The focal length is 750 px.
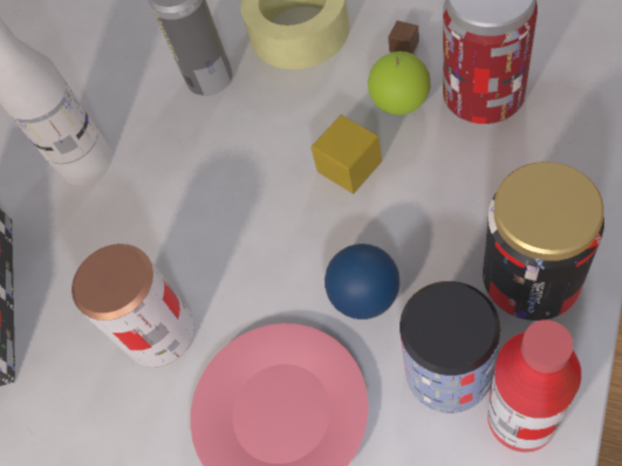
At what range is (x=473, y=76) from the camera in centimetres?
69.1

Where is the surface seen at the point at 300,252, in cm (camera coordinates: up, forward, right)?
(-1.8, 72.0, -1.0)

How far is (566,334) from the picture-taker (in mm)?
462

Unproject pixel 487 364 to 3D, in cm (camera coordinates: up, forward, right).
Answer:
(-9.6, 54.4, 12.9)

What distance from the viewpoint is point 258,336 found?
67.0 cm

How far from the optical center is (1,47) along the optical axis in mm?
640

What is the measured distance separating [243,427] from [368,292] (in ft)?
0.517

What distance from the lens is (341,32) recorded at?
81.8 centimetres

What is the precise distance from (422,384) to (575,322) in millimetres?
164

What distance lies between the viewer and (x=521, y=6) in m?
0.637

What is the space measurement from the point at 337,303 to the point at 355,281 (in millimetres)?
29

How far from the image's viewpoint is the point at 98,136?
77.9 cm

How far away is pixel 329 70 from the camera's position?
82.1 cm

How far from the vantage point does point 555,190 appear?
563 mm

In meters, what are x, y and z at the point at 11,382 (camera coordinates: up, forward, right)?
(-0.136, 0.699, -0.272)
